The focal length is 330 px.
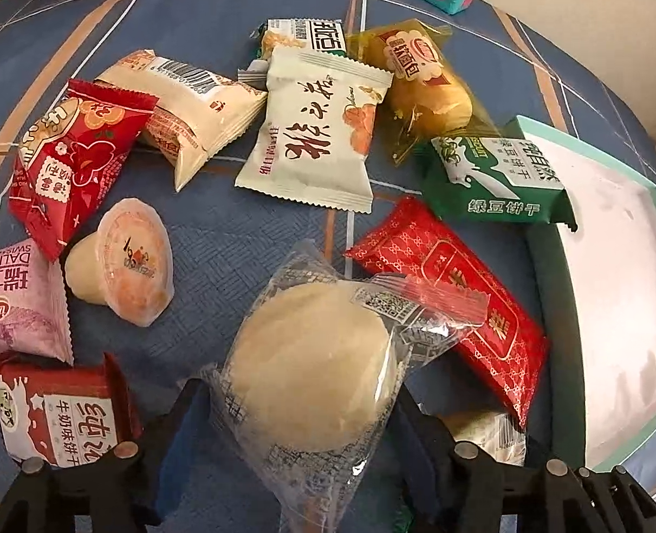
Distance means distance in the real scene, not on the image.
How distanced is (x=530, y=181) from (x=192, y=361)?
0.169 m

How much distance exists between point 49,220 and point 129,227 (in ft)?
0.129

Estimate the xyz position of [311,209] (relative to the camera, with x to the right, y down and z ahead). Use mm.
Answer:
(-8, -27, 153)

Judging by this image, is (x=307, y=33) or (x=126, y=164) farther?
(x=307, y=33)

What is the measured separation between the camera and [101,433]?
8.5cm

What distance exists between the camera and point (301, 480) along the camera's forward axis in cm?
8.4

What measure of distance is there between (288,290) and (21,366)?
0.365ft

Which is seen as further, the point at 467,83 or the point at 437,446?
the point at 467,83

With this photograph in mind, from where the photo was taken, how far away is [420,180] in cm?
17.0

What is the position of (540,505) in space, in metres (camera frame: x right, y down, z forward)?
(0.053, 0.053, 0.051)

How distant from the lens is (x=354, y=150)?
145 millimetres

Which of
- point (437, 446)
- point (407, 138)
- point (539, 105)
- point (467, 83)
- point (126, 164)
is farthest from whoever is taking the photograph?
point (539, 105)

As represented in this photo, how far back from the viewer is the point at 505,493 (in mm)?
59

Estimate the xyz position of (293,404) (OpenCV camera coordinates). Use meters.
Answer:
(-0.009, 0.038, 0.087)

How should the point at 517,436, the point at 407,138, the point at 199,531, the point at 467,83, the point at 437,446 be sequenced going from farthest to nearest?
1. the point at 467,83
2. the point at 407,138
3. the point at 517,436
4. the point at 199,531
5. the point at 437,446

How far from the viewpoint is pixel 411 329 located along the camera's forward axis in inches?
4.24

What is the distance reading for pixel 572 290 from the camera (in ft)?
0.460

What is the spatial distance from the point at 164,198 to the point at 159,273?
0.040 meters

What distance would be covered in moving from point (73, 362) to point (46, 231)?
56 mm

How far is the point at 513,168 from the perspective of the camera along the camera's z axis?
0.448 feet

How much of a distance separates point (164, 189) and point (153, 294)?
2.15 inches

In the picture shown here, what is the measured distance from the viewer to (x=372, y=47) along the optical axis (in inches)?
6.61

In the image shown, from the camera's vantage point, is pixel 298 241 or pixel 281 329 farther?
pixel 298 241
